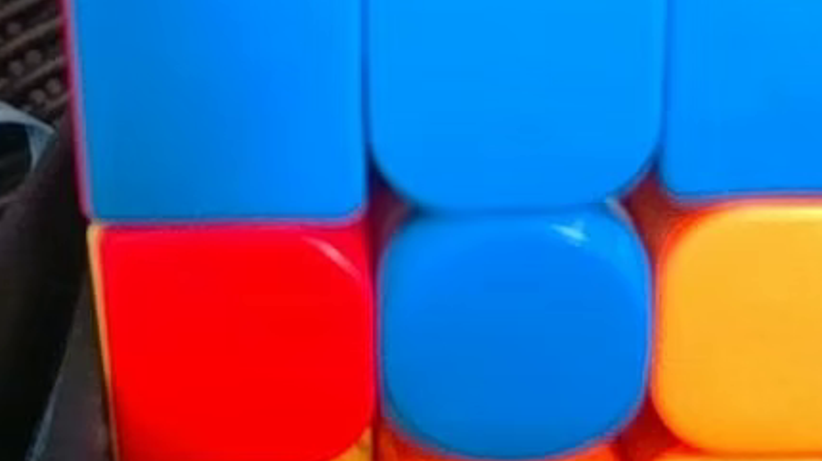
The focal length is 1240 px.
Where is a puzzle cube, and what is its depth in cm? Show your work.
Pixel: (507, 259)
Endpoints: (379, 334), (648, 334)
Apparent size = 648 - 379 = 269 px
True size ~ 1.9 cm
Depth = focal length * true size / apparent size = 1240 * 1.9 / 269 = 8.8 cm
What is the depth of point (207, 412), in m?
0.091
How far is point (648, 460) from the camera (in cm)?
9.4
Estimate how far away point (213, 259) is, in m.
0.087
